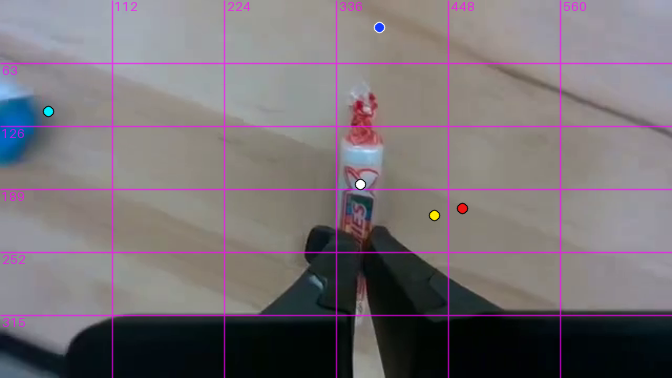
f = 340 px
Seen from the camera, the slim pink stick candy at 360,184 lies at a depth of 10.7 centimeters.
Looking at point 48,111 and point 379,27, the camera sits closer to point 379,27.
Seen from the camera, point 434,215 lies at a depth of 11.1 centimeters.
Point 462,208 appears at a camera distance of 10.9 centimeters.
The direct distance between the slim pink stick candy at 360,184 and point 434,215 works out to 2.7 centimeters.
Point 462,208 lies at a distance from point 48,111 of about 15.0 centimeters.
